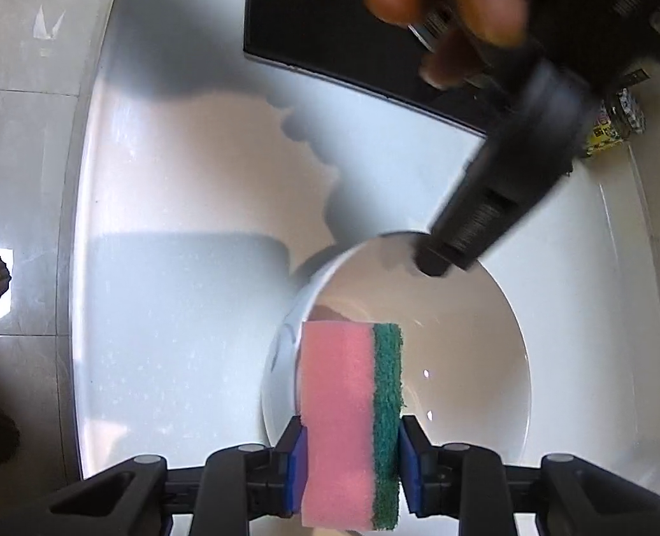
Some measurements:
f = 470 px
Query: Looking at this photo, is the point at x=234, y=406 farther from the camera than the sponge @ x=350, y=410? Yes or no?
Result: yes
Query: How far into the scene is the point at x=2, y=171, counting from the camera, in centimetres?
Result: 89.8 cm
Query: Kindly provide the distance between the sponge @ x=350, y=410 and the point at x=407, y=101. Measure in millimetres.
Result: 288 mm
